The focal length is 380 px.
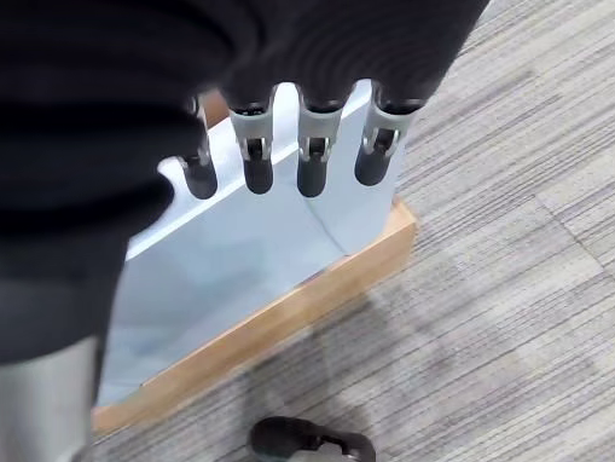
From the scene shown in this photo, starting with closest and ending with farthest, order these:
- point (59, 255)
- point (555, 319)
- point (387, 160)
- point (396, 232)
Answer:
point (59, 255), point (387, 160), point (396, 232), point (555, 319)

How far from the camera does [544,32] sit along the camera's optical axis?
28.13 inches

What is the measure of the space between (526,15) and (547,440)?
69.0cm

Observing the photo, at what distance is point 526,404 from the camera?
1.856ft

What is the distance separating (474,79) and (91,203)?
30.61 inches

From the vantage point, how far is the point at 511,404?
568 mm

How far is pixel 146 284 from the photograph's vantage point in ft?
0.945

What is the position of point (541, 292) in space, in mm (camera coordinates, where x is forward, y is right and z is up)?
(605, 339, -89)

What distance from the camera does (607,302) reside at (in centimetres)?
58.8

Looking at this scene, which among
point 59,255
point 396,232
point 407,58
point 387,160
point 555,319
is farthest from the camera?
point 555,319

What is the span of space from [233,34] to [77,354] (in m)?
0.075

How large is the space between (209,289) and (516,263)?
487 mm

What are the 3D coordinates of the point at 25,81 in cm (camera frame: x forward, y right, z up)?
(4.4, -3.4, 1.8)

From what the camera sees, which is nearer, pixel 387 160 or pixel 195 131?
pixel 195 131

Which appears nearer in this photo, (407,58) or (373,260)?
(407,58)

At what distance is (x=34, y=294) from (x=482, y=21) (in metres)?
0.867

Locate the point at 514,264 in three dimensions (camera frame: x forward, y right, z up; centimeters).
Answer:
(62.2, 31.0, -5.0)

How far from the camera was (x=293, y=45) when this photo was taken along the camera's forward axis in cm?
7.6

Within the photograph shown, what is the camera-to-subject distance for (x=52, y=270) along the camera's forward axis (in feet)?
0.192

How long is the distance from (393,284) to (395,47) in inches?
22.92

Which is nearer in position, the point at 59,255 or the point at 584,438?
the point at 59,255

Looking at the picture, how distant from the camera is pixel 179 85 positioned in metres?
0.059

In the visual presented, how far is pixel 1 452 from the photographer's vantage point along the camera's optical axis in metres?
0.083
